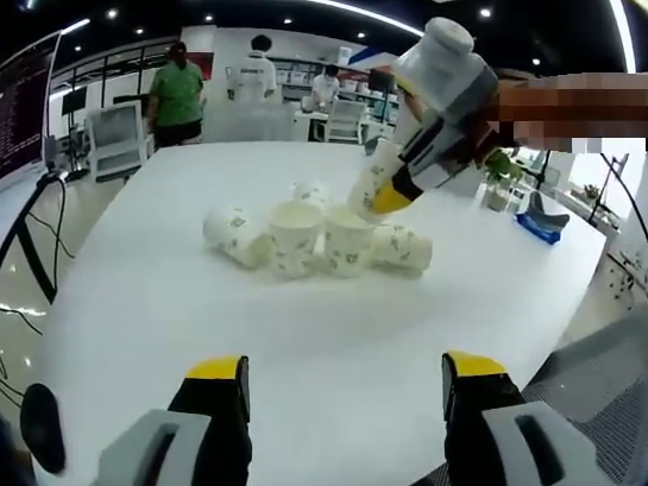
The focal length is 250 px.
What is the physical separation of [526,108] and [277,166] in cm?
70.5

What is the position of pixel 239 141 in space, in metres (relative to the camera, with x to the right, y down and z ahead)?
(-0.391, -0.457, 1.040)

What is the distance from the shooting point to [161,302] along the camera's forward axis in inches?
10.44

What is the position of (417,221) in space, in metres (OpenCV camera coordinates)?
(0.211, -0.048, 0.538)

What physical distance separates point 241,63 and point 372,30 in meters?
3.964

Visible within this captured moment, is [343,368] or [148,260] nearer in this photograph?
[343,368]

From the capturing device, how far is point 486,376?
0.073 m

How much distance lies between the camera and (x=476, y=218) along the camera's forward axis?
0.619 metres

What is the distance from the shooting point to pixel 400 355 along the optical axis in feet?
0.808

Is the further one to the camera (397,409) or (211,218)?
(211,218)

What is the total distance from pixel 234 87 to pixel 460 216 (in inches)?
88.28

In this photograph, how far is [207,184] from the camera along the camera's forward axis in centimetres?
58.4

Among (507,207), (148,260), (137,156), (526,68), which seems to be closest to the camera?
(148,260)

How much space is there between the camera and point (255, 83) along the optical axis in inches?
75.16

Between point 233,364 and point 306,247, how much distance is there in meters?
0.220

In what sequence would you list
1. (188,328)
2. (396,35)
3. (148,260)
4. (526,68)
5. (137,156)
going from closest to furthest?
(188,328) → (148,260) → (137,156) → (526,68) → (396,35)

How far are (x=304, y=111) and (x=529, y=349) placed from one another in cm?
362.5

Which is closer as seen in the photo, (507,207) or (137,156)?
(507,207)

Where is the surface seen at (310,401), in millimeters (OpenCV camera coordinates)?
(-14, 144, 197)

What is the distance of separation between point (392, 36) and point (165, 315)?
6097mm

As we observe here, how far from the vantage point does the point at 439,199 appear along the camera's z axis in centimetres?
70.3

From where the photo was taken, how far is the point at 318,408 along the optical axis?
19.2 cm

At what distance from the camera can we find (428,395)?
0.667 feet
